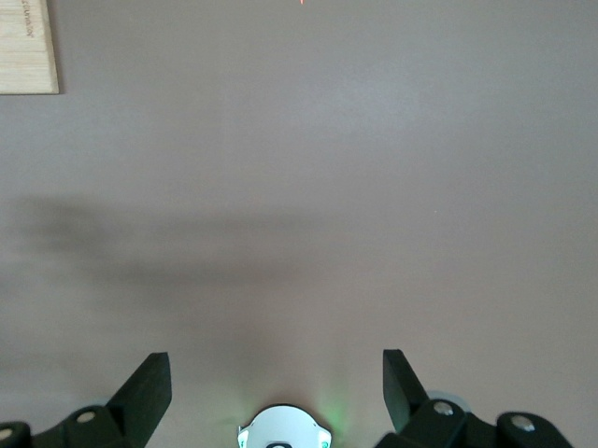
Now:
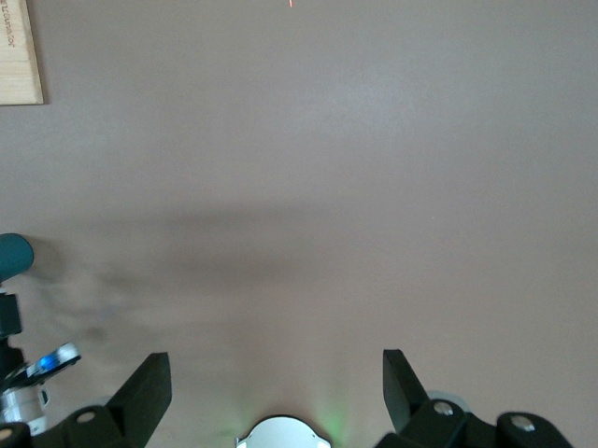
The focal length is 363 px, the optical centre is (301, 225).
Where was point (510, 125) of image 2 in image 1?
[512, 122]
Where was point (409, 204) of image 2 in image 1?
[413, 198]
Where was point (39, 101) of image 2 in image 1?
[55, 90]
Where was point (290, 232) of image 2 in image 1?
[295, 224]
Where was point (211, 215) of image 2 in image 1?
[219, 205]
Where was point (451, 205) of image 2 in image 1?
[454, 200]
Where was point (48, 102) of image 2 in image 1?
[63, 91]
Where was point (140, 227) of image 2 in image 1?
[149, 215]
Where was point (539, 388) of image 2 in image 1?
[537, 383]
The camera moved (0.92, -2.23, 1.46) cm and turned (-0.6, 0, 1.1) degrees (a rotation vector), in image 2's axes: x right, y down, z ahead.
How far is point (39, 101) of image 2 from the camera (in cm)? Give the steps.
Same point in image 1: (55, 90)
Lens distortion: small
Without the rotation = (55, 90) rotated by (0.6, 0, -1.1) degrees = (51, 90)
Disparity in x = 51 - 39 = 12 px
Pixels from centre = 51 - 301 = -250 px
Depth = (focal length * move right - pixels from centre * move ahead) / disparity = (363 * 0.92 - (-250) * 1.46) / 12 = (333.96 - (-365)) / 12 = 698.96 / 12 = 58.2 cm
